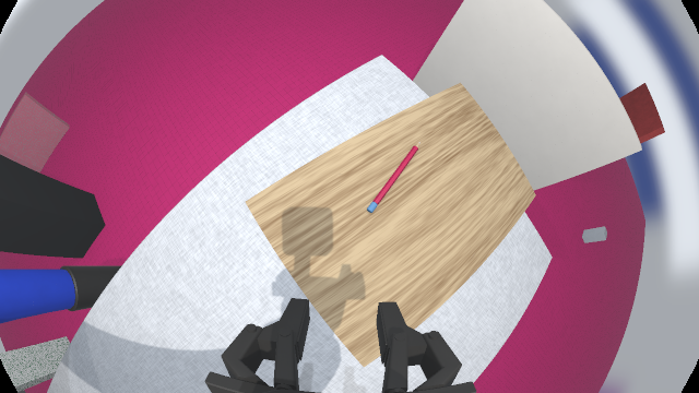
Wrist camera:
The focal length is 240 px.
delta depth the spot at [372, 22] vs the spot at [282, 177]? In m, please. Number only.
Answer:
1.182
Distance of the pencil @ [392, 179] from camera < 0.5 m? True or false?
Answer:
True.
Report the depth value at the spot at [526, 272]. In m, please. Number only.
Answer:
0.378
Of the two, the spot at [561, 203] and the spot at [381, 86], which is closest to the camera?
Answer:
spot at [381, 86]
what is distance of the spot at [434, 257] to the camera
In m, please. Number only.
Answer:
0.350
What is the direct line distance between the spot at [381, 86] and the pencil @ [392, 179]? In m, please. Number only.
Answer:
0.182
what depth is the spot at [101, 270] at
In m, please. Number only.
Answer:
0.299
